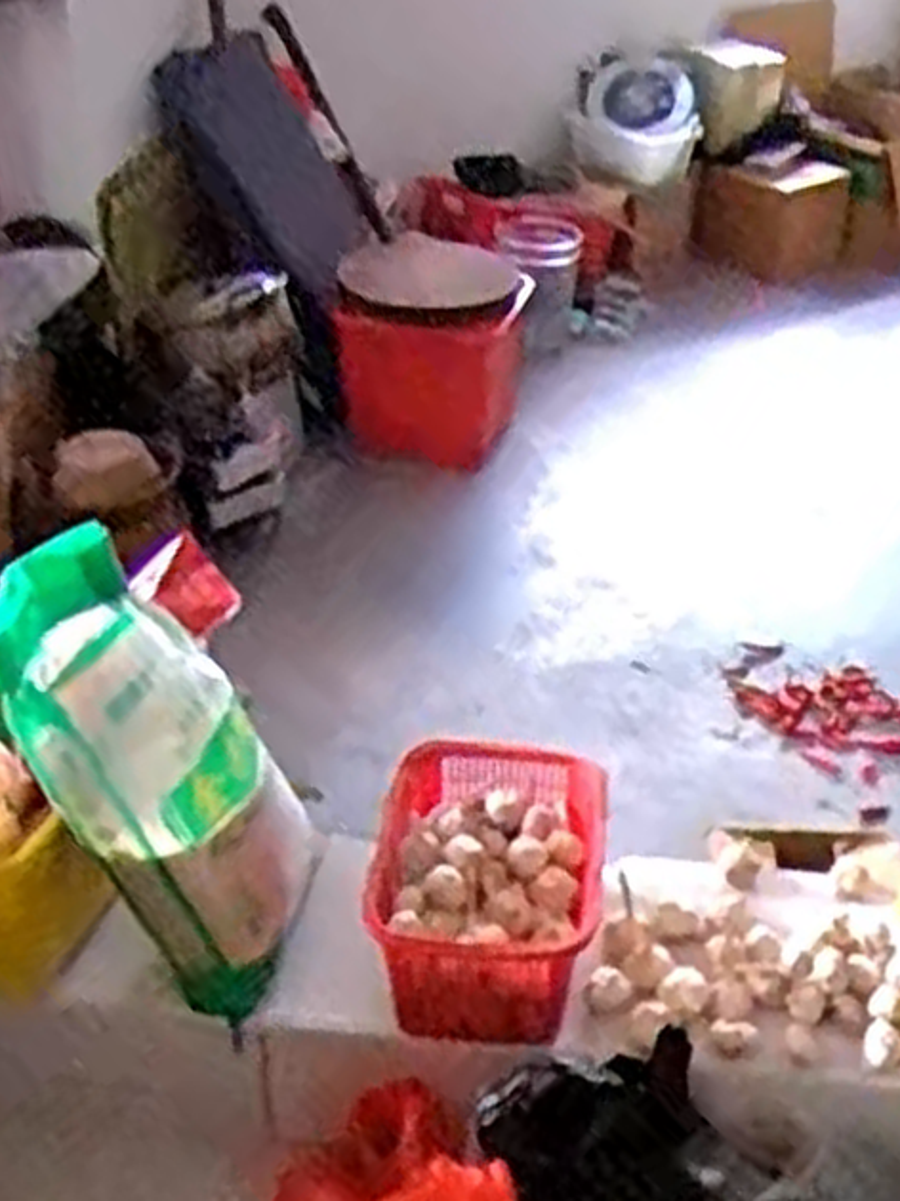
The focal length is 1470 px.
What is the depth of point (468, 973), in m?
1.537
